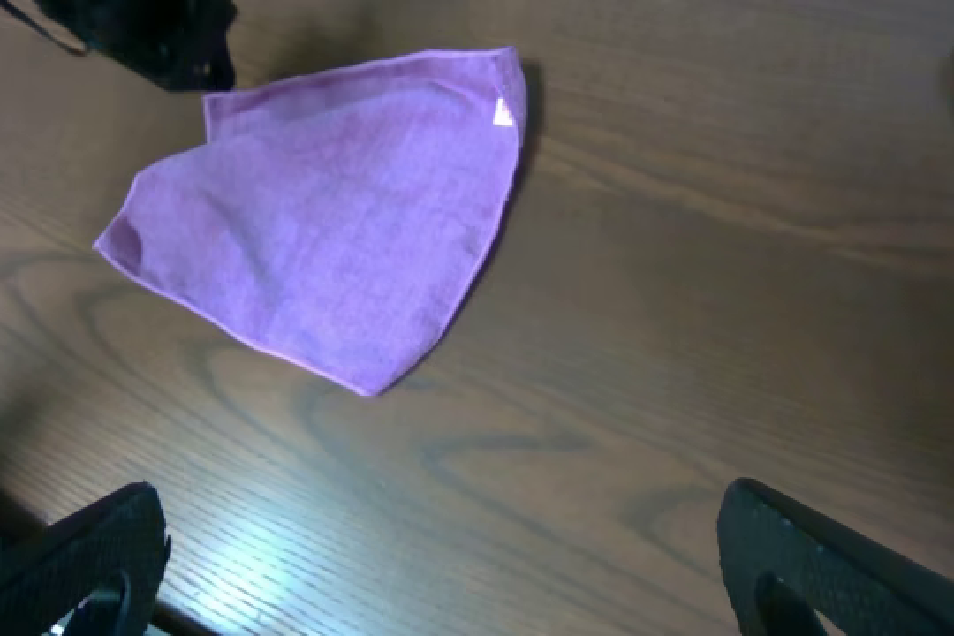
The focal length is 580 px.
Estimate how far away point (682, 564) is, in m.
0.345
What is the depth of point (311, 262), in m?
0.439
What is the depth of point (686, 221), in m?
0.408
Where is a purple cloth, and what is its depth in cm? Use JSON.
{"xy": [310, 228], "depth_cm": 44.9}
